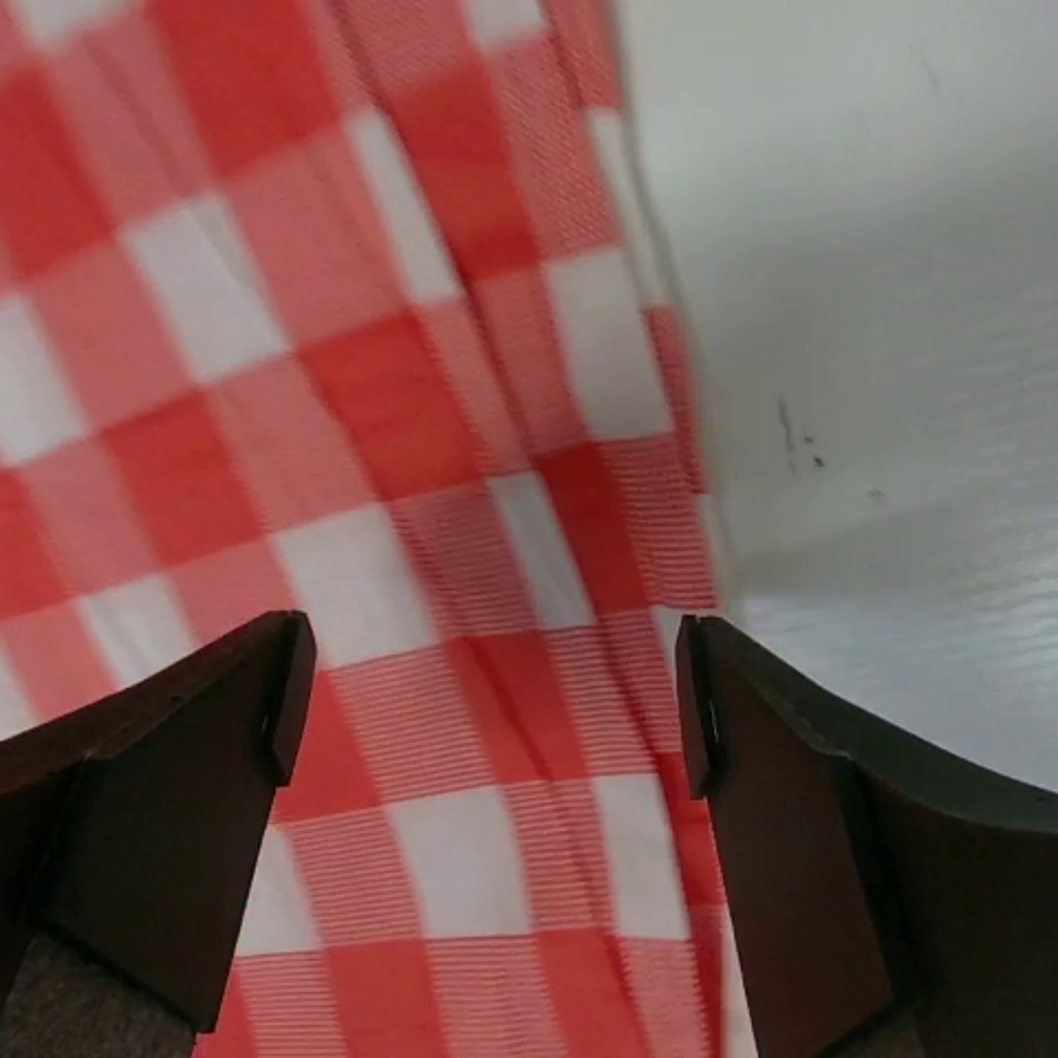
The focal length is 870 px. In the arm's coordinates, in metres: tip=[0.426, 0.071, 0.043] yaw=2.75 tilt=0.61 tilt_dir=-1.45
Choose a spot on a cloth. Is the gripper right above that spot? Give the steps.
Cloth: at (219, 309)
Going straight down, the gripper lands at: (512, 607)
Error right in the picture ≈ -0.058 m
Error up in the picture ≈ 0.052 m
Picture right, in the arm's axes = (cos(yaw), sin(yaw)) = (cos(2.75), sin(2.75)) = (-0.924, 0.382)
Picture up, in the arm's axes = (-sin(yaw), cos(yaw)) = (-0.382, -0.924)
Move = error right · picture right + error up · picture up = -0.058 · (-0.924, 0.382) + 0.052 · (-0.382, -0.924) = (0.034, -0.070) m
Target = tip + move = (0.426, 0.071) + (0.034, -0.070) = (0.460, 0.001) m
Length of the move = √(0.034² + (-0.070)²) = 0.078 m
Lined up (within 0.02 m)? 0.078 ≥ 0.02, so no
